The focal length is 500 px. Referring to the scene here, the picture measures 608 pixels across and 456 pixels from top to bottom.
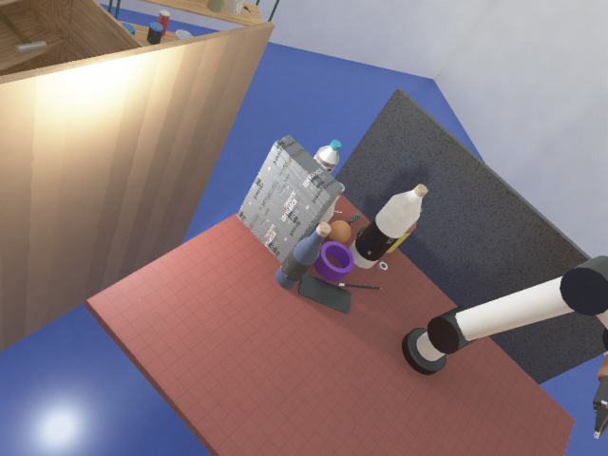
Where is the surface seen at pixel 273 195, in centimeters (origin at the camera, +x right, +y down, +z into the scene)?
(-7.6, -8.1, 122.9)

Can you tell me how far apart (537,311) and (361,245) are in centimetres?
50.4

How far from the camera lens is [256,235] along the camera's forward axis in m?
1.33

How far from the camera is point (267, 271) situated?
1284mm

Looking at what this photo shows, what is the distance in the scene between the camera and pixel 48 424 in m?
1.68

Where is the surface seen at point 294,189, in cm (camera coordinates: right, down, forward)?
(-2.4, -9.1, 117.8)

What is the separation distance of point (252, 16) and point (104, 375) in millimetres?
1961

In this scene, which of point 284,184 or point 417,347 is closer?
point 284,184

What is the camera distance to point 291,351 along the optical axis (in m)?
1.17

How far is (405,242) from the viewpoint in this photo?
1.93m

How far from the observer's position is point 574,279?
933 mm

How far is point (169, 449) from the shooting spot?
1.79 m

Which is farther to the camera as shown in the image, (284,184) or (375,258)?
(375,258)

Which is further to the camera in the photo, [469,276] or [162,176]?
[469,276]

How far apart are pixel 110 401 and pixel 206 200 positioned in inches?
43.18

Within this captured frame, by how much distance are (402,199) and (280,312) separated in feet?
1.37

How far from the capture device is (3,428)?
1620mm
